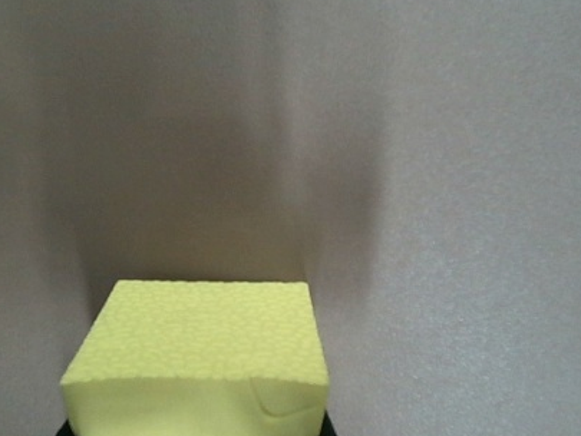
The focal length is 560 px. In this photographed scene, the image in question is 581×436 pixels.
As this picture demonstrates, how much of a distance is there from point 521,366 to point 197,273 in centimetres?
10.4

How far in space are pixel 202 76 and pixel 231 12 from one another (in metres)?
0.020

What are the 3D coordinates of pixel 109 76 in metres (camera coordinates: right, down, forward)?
(-0.054, -0.042, 0.162)

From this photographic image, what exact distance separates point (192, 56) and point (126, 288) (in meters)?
0.070

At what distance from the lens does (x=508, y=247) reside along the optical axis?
16.8 cm

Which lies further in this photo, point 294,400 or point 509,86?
point 509,86

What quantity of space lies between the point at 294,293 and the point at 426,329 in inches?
1.74

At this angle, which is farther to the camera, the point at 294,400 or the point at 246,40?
the point at 246,40

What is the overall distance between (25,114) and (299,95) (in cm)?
8.5

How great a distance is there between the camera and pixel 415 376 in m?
0.179

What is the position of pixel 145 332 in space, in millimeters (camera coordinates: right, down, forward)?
(-36, 28, 134)

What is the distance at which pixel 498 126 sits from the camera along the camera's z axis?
160 millimetres

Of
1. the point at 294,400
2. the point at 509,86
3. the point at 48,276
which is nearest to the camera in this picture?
the point at 294,400

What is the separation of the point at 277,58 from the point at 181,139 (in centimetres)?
3.7

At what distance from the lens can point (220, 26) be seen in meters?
0.157

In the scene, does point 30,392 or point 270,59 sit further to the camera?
point 30,392

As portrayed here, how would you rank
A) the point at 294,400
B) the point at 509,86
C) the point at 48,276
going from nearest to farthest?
the point at 294,400 < the point at 509,86 < the point at 48,276

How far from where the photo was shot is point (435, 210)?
16.6 centimetres

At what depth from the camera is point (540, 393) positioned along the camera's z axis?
17.8 cm

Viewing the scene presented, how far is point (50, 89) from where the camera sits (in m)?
0.163

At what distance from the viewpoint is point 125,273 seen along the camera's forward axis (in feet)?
0.578

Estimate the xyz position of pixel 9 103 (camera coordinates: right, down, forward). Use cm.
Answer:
(-8.7, -3.5, 16.5)

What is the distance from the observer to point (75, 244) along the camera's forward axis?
0.175 m
